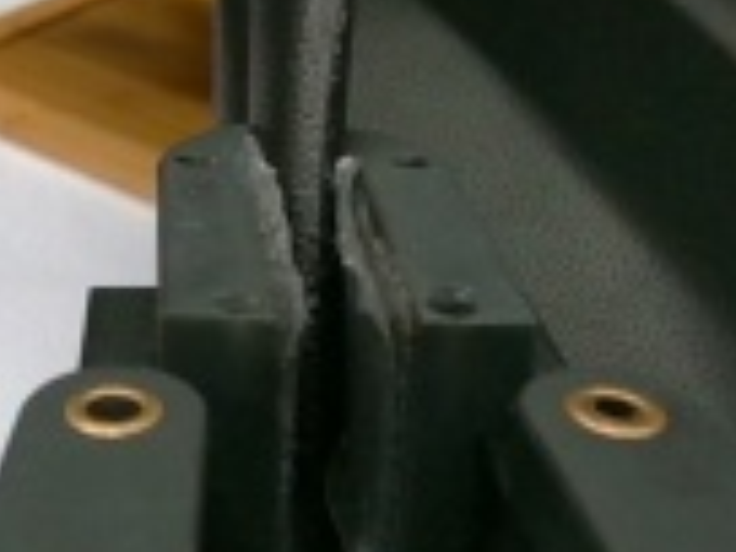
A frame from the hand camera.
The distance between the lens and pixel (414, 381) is 8.0 centimetres.
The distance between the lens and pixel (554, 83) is 19.3 centimetres.
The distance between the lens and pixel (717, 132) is 19.0 centimetres.
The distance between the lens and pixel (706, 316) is 17.7 centimetres.
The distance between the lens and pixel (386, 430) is 8.3 centimetres.
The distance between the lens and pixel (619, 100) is 19.1 centimetres.
